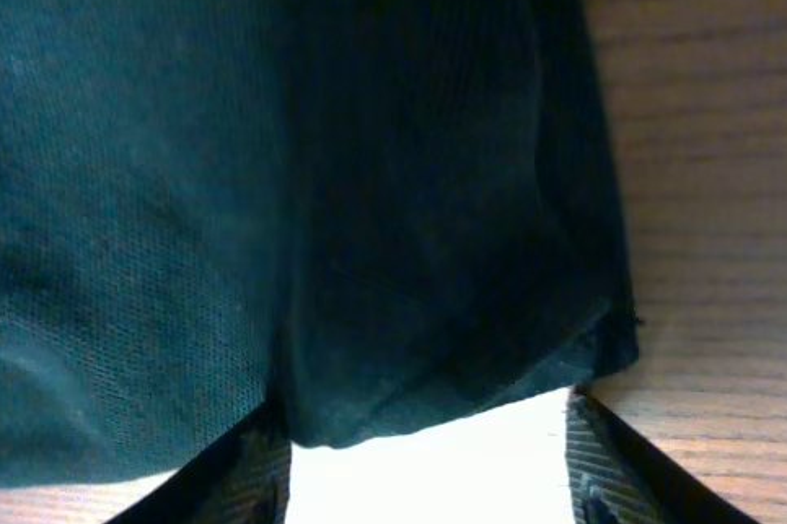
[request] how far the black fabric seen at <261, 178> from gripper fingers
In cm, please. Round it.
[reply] about 5 centimeters
